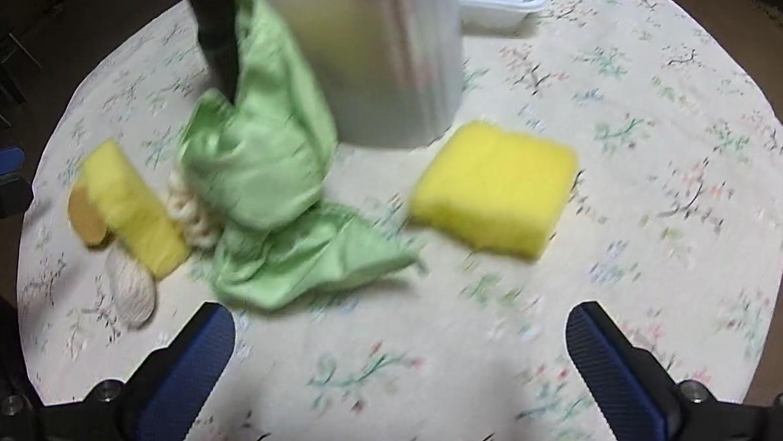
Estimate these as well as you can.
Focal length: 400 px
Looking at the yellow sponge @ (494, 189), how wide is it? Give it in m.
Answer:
0.065 m.
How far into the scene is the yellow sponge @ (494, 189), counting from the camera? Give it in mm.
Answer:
174 mm.
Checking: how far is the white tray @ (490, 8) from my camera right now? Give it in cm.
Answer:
27.4 cm.
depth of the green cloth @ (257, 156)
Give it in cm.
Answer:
14.4 cm.
